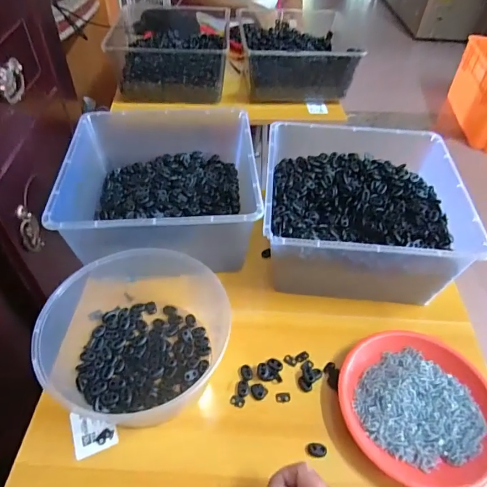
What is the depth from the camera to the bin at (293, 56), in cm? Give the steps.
Opposite edges: (243, 53), (366, 53)
Physical size parallel to the image plane ≈ 34.0 cm
Apparent size = 366 − 243 = 123 px
Focal length ≈ 400 px
Distance = focal length × physical size ÷ apparent size = 400 × 34.0 ÷ 123 = 110.6 cm
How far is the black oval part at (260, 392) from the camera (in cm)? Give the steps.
Opposite edges: (250, 391), (267, 391)
Physical size parallel to the image plane ≈ 2.2 cm
Apparent size = 267 − 250 = 17 px
Distance = focal length × physical size ÷ apparent size = 400 × 2.2 ÷ 17 = 51.8 cm
